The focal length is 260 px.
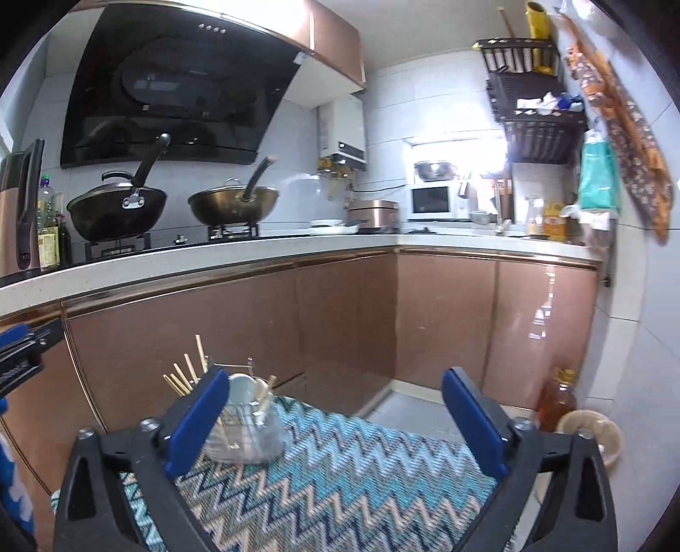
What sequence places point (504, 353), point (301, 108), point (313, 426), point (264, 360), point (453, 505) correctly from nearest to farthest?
point (453, 505) < point (313, 426) < point (264, 360) < point (504, 353) < point (301, 108)

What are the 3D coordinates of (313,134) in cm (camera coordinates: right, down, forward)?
(-13.8, -99.2, 138.7)

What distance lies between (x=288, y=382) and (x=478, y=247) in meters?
0.83

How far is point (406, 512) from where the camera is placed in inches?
9.69

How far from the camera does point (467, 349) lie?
1002 mm

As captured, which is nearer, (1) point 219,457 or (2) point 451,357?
(1) point 219,457

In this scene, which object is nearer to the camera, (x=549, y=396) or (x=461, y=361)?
(x=549, y=396)

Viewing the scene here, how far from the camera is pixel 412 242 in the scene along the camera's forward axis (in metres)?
1.07

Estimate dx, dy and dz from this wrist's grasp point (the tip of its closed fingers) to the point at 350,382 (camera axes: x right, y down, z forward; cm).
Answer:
(5.4, 29.3, 82.3)

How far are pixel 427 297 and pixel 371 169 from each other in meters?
1.08

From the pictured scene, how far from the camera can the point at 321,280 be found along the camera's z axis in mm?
759

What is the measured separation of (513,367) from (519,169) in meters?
1.09

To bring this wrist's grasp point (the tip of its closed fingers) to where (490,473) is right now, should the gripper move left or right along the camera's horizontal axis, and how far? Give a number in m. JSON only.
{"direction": "right", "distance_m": 0.053}

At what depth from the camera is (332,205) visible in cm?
160.1

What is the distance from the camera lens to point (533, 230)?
1.09m

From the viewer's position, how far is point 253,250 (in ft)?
1.84

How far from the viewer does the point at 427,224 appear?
152.2cm

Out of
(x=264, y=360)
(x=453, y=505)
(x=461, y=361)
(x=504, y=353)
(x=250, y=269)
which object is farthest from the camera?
(x=461, y=361)

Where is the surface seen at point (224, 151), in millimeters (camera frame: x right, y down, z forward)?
(-479, -619, 926)

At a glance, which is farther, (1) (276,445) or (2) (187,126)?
(2) (187,126)

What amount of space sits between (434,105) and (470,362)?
5.159 feet

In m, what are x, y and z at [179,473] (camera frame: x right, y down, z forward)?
(-0.054, 0.061, 0.062)

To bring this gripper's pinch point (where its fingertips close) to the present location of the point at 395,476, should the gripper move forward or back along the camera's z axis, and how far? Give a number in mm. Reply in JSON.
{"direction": "forward", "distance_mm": 187}

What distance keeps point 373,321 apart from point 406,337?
0.26 meters

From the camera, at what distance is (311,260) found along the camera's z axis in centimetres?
71.9

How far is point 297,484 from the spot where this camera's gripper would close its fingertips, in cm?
31.0

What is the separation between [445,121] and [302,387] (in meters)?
1.70
